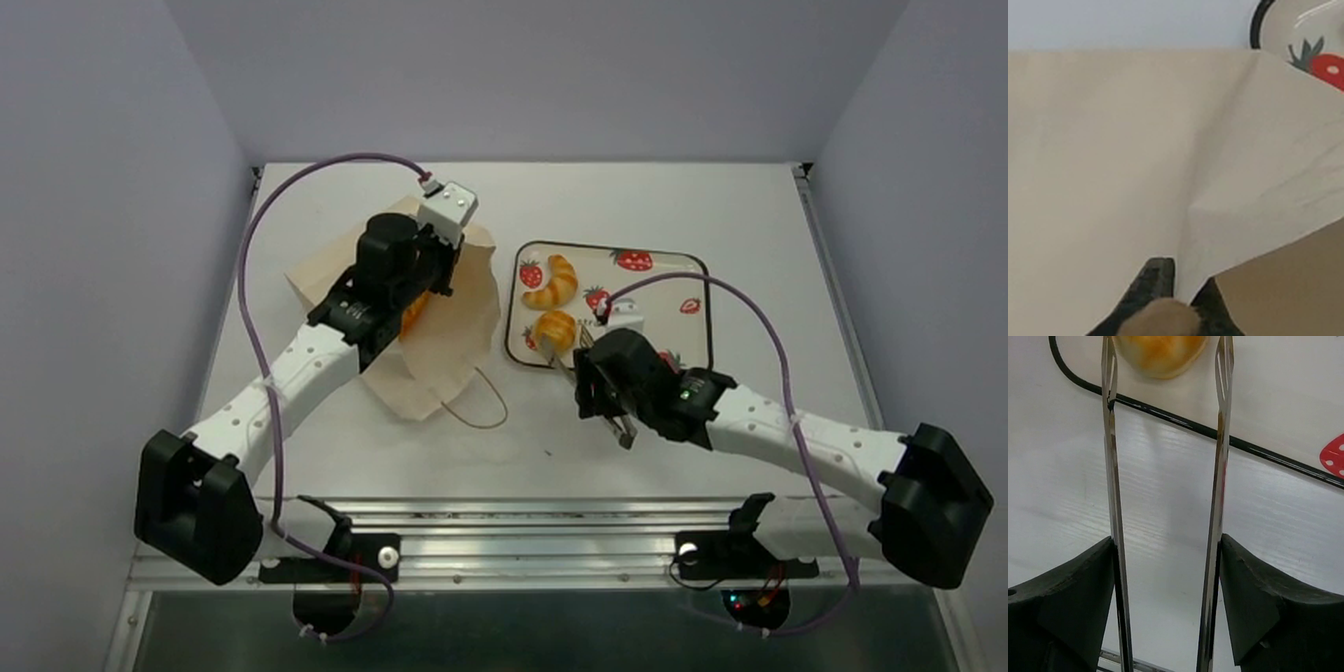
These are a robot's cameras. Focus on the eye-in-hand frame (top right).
By my estimate, the bag at (1036,183) is 14.6 in from the camera.
Of point (1099,298) and point (1115,13), nearest the camera position is point (1099,298).
Looking through the camera, point (1061,133) is about 15.2 in away.
